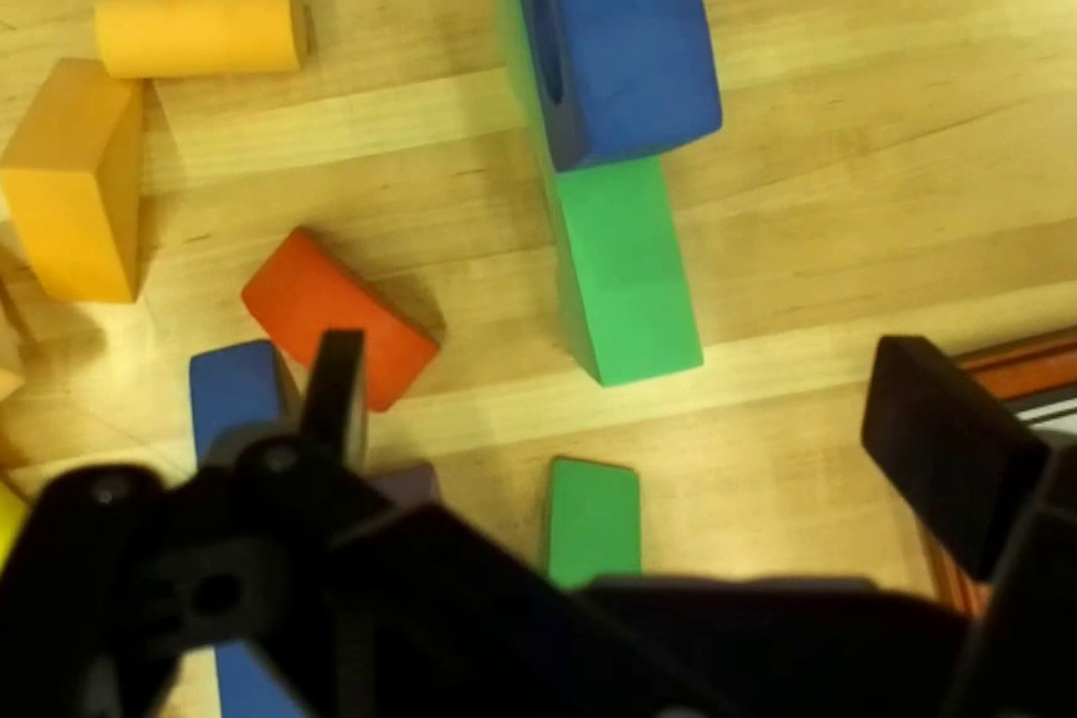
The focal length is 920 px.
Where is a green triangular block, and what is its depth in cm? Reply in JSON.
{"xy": [591, 523], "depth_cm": 36.7}
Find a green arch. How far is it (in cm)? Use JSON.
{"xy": [627, 267], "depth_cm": 31.3}
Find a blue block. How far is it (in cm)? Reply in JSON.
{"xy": [633, 15], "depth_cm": 23.6}
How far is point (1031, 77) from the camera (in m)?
0.388
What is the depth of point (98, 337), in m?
0.391
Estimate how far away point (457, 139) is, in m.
0.388
